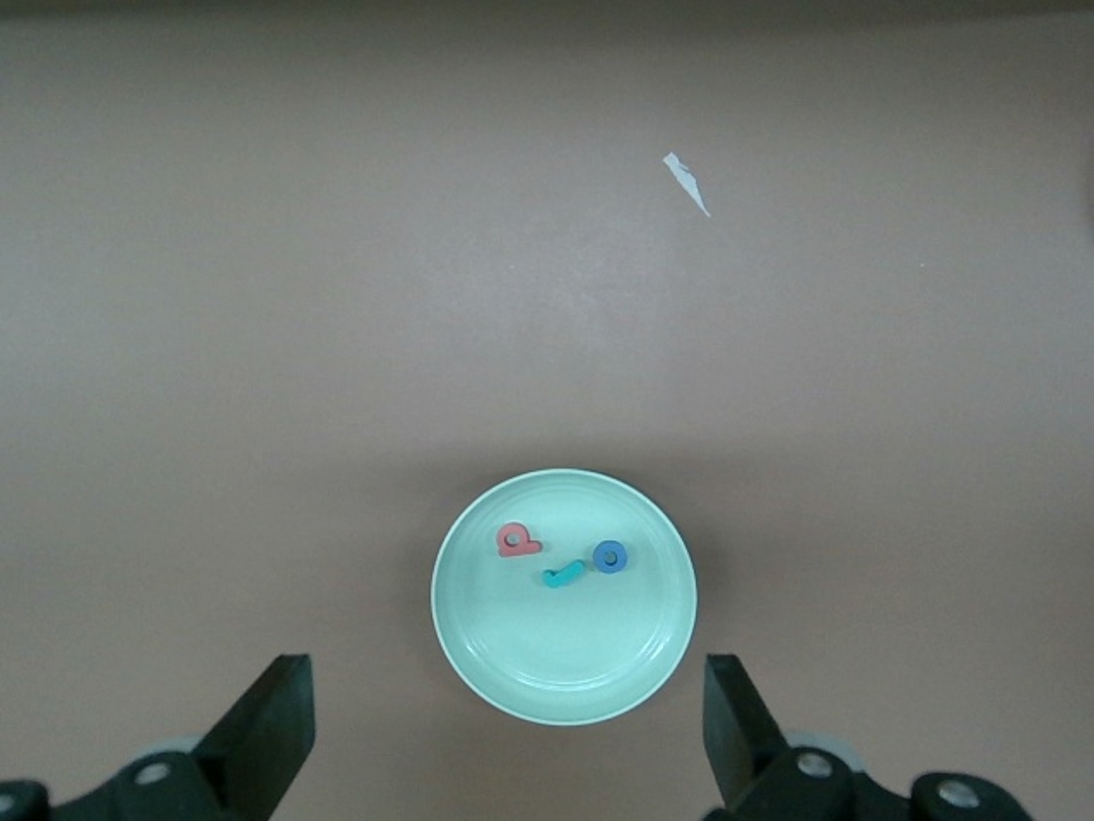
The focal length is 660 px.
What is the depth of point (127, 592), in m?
0.54
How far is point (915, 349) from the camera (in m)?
0.49
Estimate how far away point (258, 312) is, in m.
0.51
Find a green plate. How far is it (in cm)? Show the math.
Position in the image: (578, 650)
Edge pixels: (431, 596), (694, 596)
Apparent size = 694 - 431 = 263 px
True size ≈ 19.8 cm
Depth = focal length × true size / apparent size = 660 × 19.8 / 263 = 49.7 cm
